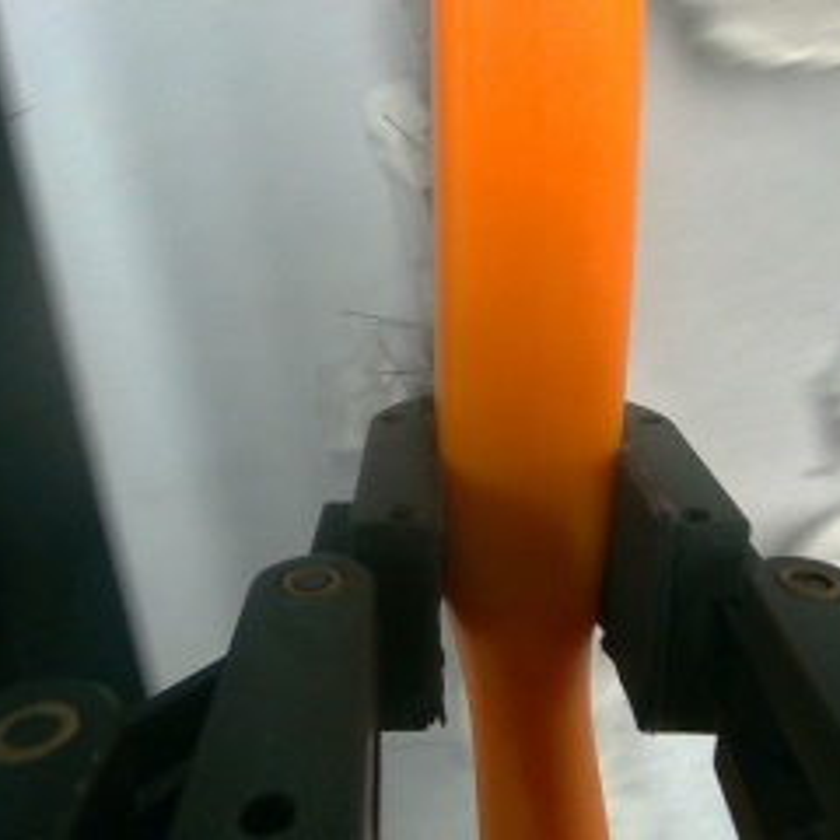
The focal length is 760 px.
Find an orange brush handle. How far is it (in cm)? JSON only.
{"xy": [537, 61], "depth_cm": 7.8}
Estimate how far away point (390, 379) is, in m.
0.160
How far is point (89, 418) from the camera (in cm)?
17.3
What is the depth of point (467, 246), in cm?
8.4
